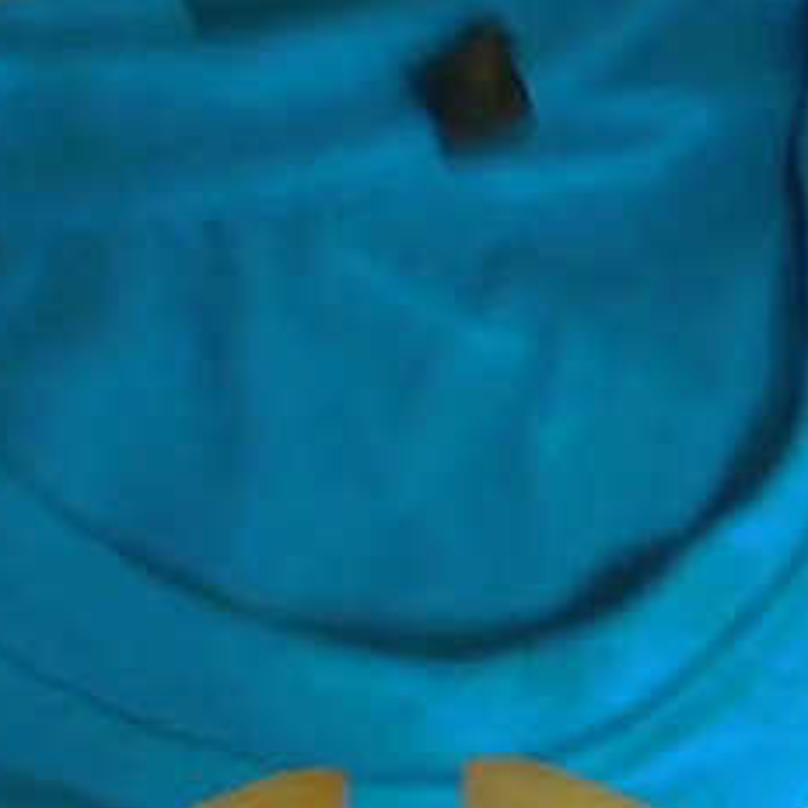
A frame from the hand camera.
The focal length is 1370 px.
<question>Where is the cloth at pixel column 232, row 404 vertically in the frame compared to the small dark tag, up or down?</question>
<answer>Down.</answer>
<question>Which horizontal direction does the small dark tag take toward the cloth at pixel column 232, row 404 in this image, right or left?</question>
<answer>Left.</answer>
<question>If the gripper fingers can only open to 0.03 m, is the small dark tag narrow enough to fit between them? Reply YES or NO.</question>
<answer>YES.</answer>
